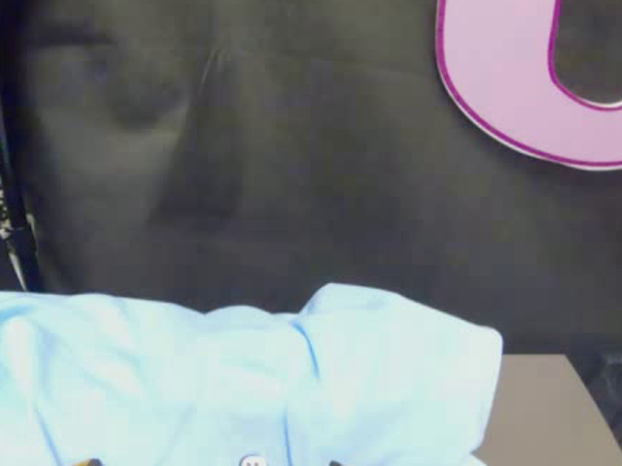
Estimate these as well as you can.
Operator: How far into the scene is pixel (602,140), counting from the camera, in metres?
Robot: Close to 0.376 metres.
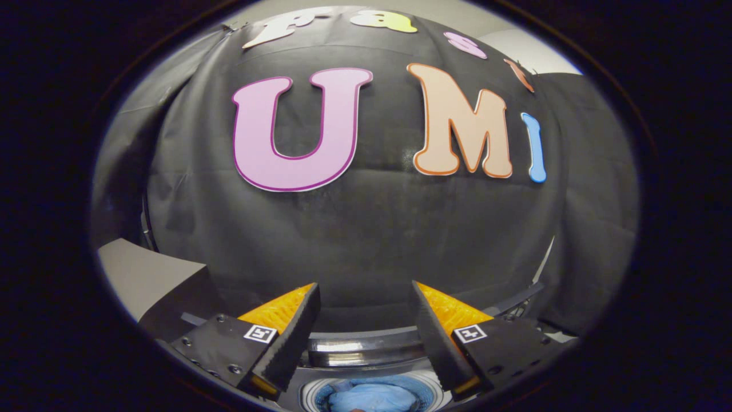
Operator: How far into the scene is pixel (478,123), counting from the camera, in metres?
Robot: Close to 0.331 metres.
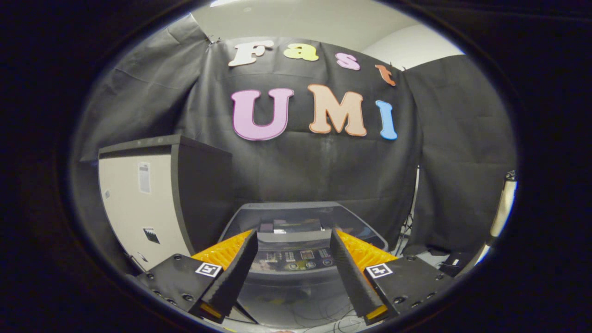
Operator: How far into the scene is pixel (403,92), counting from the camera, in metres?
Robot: Close to 0.817 metres.
